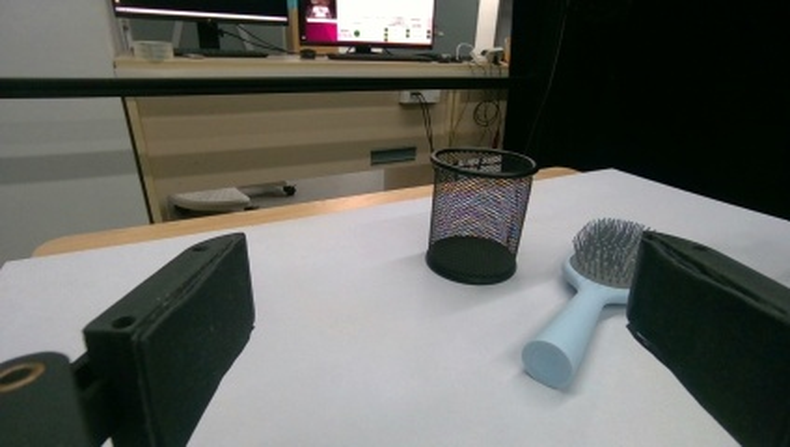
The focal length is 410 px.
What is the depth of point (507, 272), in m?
0.350
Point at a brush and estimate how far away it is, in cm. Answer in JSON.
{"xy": [585, 298], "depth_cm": 28.6}
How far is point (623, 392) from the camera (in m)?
0.237
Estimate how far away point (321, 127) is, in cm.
148.1
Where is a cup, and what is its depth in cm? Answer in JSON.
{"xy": [479, 215], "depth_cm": 32.2}
